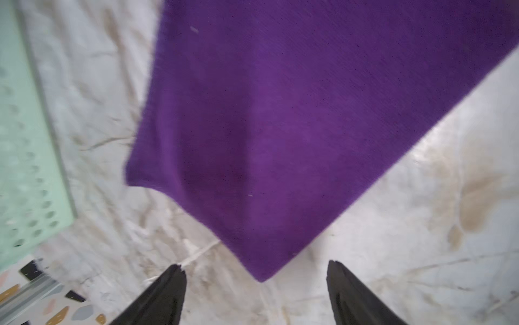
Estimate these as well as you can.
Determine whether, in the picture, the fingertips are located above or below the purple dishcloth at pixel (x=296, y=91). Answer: below
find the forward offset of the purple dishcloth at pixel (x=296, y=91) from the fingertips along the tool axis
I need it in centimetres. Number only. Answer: 4.6
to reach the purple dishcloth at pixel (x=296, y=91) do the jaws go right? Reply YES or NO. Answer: YES
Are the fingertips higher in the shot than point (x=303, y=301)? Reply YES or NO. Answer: YES
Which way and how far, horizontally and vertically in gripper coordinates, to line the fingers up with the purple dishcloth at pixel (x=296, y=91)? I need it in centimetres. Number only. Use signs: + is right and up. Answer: 2.2, 7.7
